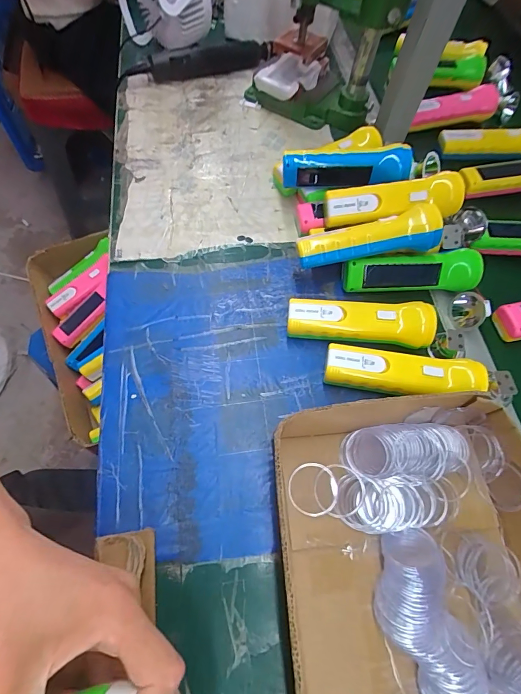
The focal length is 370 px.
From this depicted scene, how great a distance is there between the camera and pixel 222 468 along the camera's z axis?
36.3 centimetres

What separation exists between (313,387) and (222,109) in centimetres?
50.0

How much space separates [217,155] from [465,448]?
0.51m

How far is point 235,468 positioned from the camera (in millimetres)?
364

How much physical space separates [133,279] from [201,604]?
1.146ft

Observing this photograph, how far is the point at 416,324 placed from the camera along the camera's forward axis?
0.39 metres

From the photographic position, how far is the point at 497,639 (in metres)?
0.30

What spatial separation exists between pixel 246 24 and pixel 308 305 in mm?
646

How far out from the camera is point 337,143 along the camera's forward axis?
51.5cm

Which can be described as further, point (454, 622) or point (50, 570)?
point (454, 622)

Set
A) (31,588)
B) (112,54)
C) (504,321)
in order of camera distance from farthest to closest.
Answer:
(112,54), (504,321), (31,588)

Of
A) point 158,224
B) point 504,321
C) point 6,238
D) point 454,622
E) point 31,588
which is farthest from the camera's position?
point 6,238

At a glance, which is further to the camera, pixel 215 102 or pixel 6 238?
pixel 6 238

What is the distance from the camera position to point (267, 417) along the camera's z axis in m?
0.39

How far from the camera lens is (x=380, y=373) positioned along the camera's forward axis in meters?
0.38

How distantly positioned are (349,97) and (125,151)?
355mm

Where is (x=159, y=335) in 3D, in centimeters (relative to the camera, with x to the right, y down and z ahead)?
(-11.6, -1.3, 42.2)

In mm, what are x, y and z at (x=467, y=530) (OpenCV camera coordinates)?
(192, 170, 342)

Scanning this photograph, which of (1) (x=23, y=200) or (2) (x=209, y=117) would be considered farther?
(1) (x=23, y=200)

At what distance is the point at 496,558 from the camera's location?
1.054 feet

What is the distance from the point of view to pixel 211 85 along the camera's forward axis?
64.4 cm

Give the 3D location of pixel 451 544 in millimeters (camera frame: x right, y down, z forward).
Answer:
(175, 181, 337)

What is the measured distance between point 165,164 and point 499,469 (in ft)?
1.84
